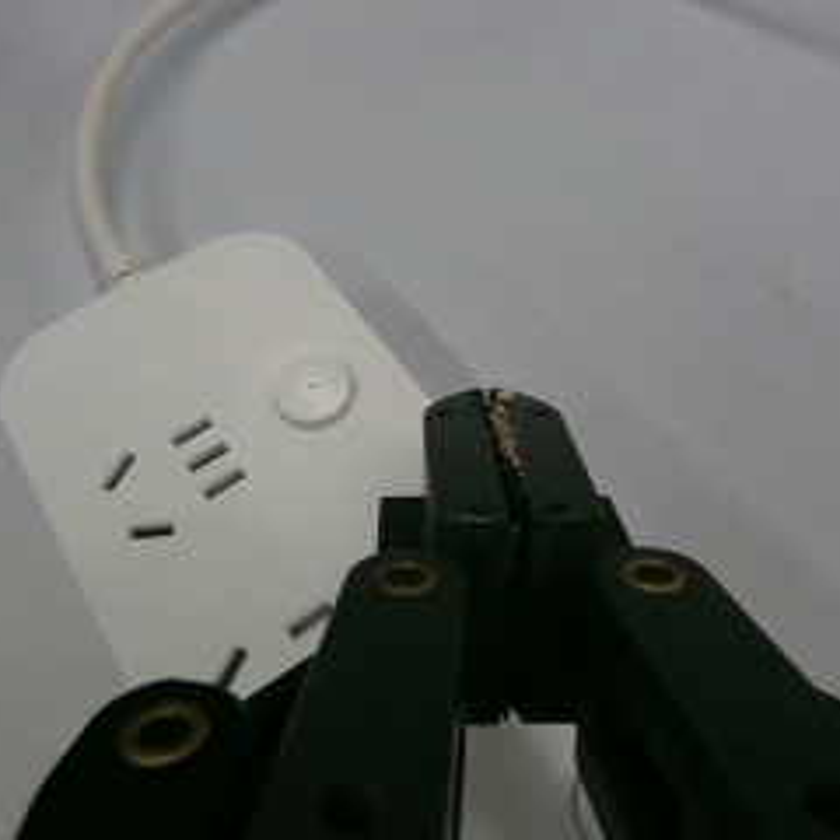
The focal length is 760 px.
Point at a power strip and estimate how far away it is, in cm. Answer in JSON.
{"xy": [215, 404], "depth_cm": 13.8}
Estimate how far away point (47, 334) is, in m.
0.149
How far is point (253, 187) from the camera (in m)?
0.210
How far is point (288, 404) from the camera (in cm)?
13.6
